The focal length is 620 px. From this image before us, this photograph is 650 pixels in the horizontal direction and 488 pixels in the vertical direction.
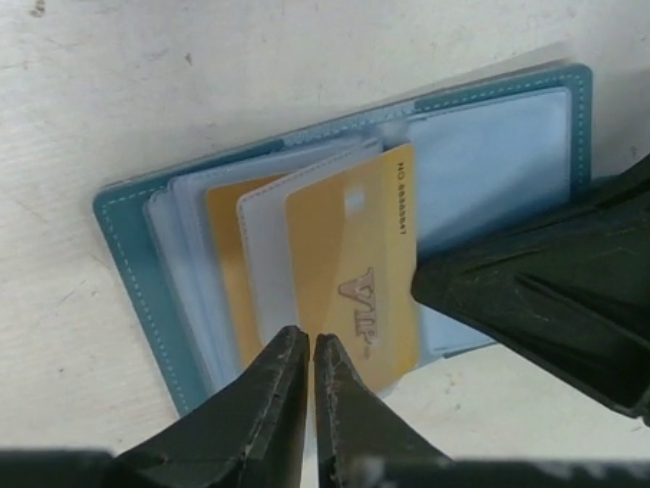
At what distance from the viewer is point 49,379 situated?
0.199m

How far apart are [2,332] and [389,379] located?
0.128 m

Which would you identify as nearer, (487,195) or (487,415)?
(487,195)

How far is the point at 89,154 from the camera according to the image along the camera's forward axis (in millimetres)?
176

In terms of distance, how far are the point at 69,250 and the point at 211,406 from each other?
11.0cm

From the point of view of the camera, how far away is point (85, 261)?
187 mm

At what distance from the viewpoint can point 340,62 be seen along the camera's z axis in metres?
0.187

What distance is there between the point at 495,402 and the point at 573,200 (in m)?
0.096

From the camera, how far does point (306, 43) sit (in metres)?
0.182

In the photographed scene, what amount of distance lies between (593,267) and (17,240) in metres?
0.171

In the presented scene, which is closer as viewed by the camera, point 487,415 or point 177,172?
point 177,172

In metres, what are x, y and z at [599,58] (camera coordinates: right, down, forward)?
(0.094, -0.063, 0.213)

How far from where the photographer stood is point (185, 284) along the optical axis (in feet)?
0.645

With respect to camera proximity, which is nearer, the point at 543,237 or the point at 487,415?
the point at 543,237

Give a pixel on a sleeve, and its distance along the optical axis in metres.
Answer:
[269,254], 0.166 metres

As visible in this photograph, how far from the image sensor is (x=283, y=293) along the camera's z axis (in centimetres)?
17.2

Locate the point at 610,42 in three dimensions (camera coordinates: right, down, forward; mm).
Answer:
(97, -68, 212)

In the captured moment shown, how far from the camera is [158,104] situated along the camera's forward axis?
17.6 cm
